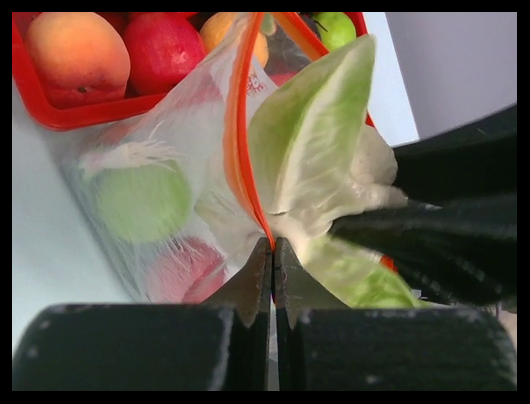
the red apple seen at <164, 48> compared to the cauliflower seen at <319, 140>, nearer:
cauliflower
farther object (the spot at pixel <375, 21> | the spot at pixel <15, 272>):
spot at pixel <375, 21>
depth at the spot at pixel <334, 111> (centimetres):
14.0
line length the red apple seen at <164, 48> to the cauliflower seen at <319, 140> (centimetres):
22.1
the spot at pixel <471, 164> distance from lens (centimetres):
15.2
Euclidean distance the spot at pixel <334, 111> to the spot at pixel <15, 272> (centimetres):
29.4
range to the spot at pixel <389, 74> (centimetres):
65.9
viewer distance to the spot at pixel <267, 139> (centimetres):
14.7
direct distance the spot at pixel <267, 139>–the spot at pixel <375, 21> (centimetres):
62.2
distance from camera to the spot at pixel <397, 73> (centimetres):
67.9
